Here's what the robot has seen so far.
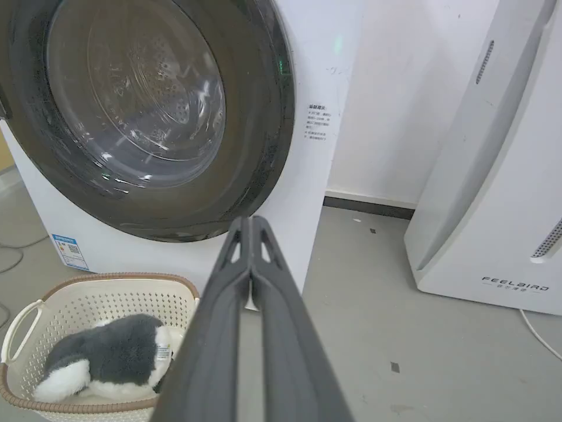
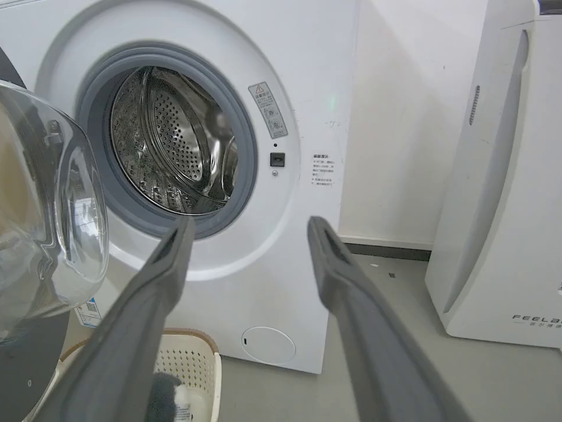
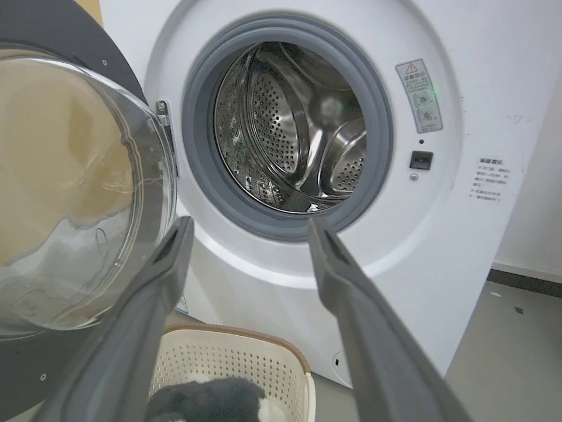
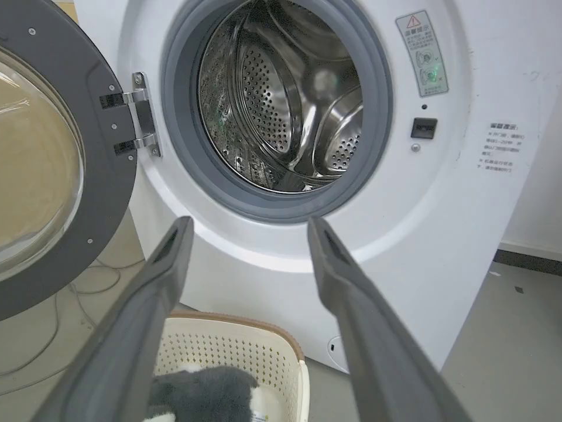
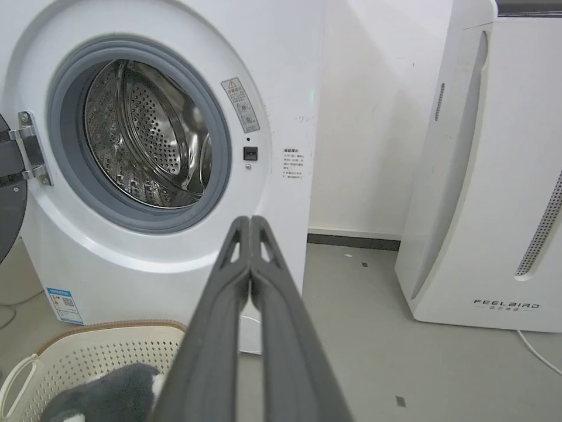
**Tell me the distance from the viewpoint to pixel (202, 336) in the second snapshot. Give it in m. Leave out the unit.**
0.530

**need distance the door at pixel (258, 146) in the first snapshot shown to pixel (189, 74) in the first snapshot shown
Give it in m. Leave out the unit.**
0.161

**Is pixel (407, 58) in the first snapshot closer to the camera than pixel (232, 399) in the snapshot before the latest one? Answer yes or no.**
no

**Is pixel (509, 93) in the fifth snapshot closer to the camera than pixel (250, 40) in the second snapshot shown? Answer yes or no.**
no

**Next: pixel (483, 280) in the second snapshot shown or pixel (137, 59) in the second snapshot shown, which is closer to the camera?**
pixel (137, 59) in the second snapshot shown

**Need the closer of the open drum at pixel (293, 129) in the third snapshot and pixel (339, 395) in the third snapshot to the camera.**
pixel (339, 395) in the third snapshot

